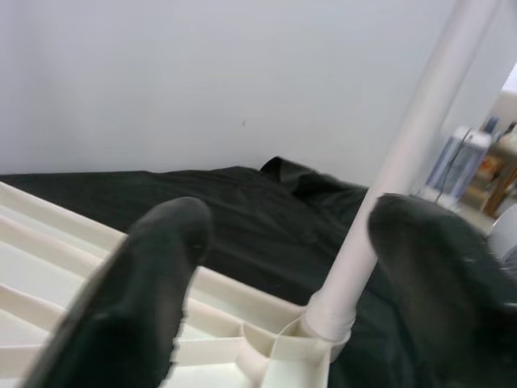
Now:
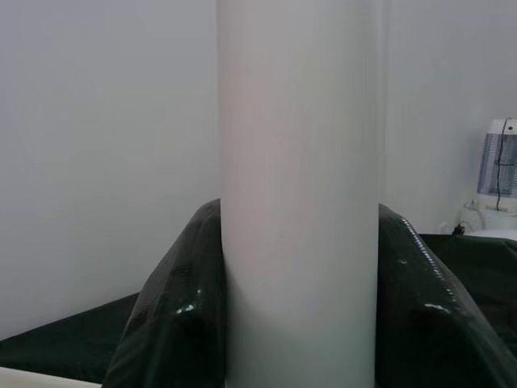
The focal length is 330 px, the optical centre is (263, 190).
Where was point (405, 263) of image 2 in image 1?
on the gripper
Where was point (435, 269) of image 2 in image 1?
on the gripper
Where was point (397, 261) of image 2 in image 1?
on the gripper
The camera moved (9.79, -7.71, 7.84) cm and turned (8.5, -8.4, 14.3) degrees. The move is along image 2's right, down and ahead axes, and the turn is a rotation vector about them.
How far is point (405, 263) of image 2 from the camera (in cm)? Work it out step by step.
Same point in image 1: it moves with the camera, so can't triangulate
Estimated depth ≈ 6.1 cm
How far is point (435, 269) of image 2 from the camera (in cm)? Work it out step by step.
Same point in image 1: it moves with the camera, so can't triangulate
Estimated depth ≈ 6.0 cm
